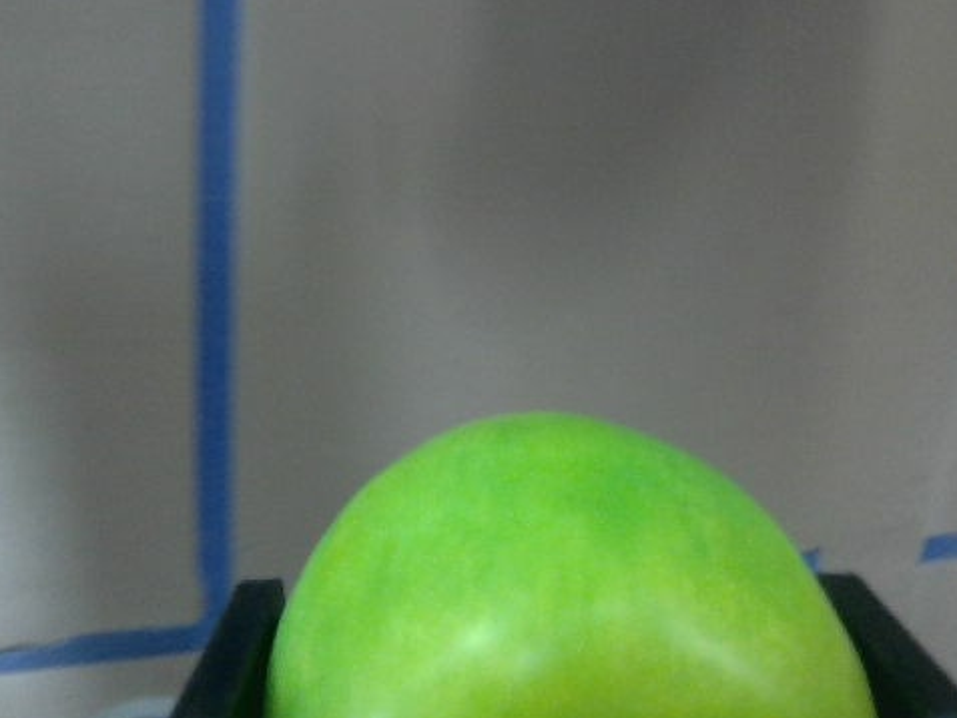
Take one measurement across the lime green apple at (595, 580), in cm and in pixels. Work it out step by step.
Real span: about 7.2 cm
Endpoints: (299, 580), (815, 580)
Span in pixels = 815 - 299 = 516 px
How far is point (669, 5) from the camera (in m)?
0.26
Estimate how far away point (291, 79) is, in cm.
23.9
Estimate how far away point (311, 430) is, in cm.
26.5
